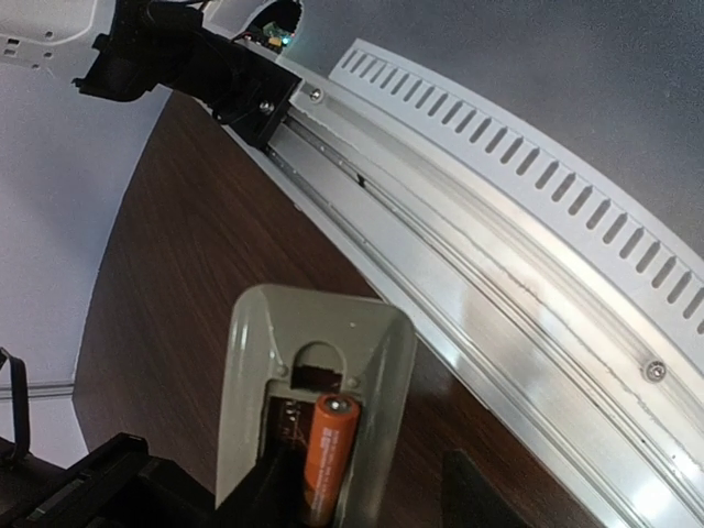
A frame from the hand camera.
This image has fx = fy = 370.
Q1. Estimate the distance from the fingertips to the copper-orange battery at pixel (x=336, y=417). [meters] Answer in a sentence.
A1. From the fingertips, the distance to the copper-orange battery at pixel (x=336, y=417) comes to 0.027 m.

